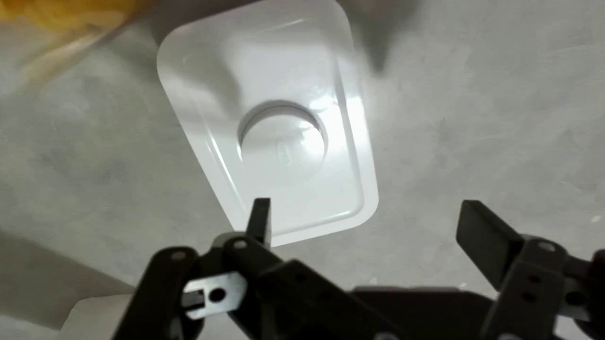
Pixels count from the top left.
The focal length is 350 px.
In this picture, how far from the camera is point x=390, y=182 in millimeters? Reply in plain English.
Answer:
Roughly 275 mm.
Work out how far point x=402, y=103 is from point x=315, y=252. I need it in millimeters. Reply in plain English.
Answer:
My estimate is 151 mm.
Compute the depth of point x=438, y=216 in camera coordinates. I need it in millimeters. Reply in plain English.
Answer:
298 mm.
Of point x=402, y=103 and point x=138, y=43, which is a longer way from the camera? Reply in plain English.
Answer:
Looks like point x=402, y=103.
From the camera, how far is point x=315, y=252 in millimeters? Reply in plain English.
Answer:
Close to 312 mm.
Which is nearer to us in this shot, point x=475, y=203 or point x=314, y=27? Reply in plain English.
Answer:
Point x=475, y=203, I think.
